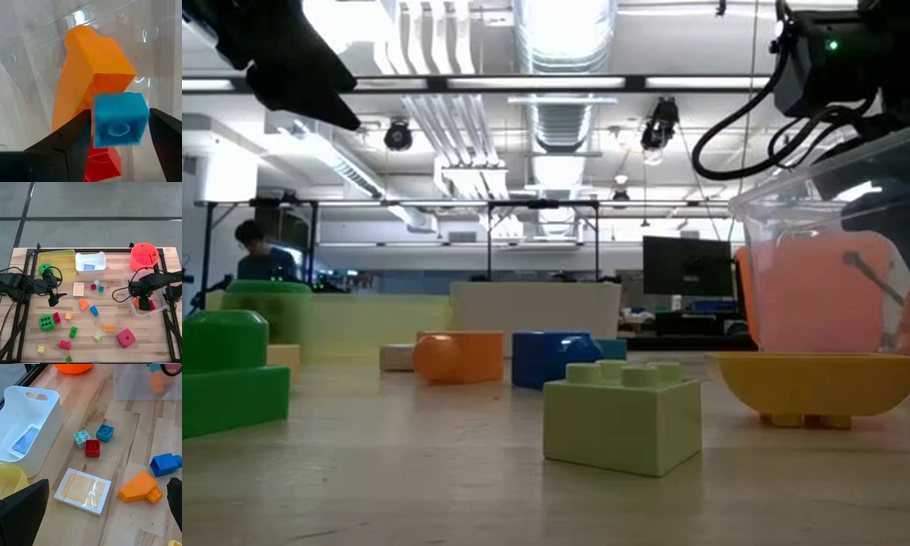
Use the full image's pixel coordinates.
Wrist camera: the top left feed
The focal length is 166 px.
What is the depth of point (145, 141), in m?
0.182
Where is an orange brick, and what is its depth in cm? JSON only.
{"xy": [94, 71], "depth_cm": 9.3}
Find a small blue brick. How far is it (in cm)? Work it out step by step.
Pixel: (120, 127)
Endpoints: (94, 120), (148, 119)
Size in the image = √((148 − 94)² + (120 − 119)²) = 54 px
True size ≈ 3.0 cm
Depth = focal length × true size / size in the image = 166 × 3.0 / 54 = 9.2 cm
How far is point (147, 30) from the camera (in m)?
0.139
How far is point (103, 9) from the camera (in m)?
0.134
